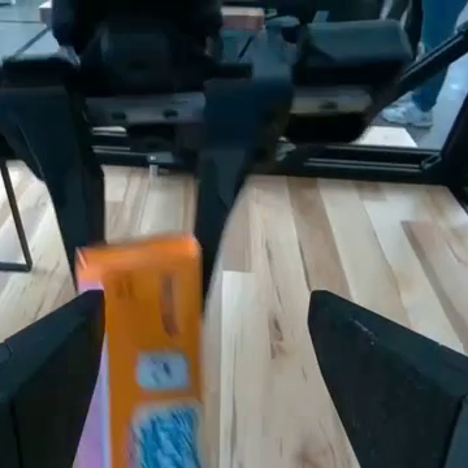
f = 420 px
Depth aside, aligning with the orange box at [143, 423] needs a move of 19 millimetres to the left and 35 millimetres down.
